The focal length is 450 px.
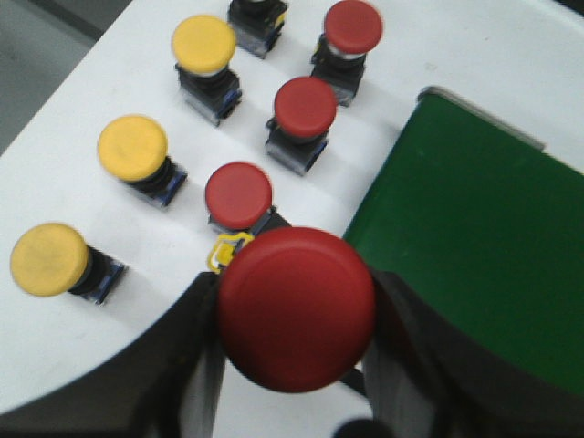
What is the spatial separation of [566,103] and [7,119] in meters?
1.17

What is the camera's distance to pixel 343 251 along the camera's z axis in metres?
0.11

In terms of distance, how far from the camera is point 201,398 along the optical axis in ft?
0.27

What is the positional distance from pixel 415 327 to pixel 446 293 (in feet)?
0.60

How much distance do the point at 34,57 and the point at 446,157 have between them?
3.888 feet

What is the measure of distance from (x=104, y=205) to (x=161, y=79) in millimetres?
105

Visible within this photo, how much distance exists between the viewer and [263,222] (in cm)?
28.1

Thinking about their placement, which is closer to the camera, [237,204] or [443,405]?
[443,405]

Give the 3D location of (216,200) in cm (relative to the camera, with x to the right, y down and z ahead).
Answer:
(-4.2, 0.0, 24.9)

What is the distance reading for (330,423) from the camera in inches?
11.60

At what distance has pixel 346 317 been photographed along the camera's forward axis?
0.340ft

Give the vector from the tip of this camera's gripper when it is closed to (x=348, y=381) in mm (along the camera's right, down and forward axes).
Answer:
(31, 67, 133)

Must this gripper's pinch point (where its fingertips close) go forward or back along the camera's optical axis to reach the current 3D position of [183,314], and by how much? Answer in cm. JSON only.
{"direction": "back", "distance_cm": 2.9}

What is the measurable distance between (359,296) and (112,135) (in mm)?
200

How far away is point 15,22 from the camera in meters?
1.15

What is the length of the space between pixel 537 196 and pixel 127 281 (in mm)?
267

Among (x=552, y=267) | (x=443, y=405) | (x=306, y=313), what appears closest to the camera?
(x=443, y=405)

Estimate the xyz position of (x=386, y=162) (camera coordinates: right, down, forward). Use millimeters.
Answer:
(57, -23, 276)

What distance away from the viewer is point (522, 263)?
10.20 inches

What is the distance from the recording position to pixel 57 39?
114.8 centimetres

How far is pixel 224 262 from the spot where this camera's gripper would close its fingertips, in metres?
0.17

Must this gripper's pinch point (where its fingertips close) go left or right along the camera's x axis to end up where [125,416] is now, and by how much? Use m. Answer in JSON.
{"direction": "left", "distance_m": 0.019}

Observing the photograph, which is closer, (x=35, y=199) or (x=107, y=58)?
(x=35, y=199)

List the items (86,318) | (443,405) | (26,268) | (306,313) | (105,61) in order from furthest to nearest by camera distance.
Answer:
1. (105,61)
2. (86,318)
3. (26,268)
4. (306,313)
5. (443,405)

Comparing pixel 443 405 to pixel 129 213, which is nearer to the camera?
pixel 443 405

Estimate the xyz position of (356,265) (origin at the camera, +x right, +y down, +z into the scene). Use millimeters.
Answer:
(15, 16, 107)

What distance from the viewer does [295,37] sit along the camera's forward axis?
1.200 feet
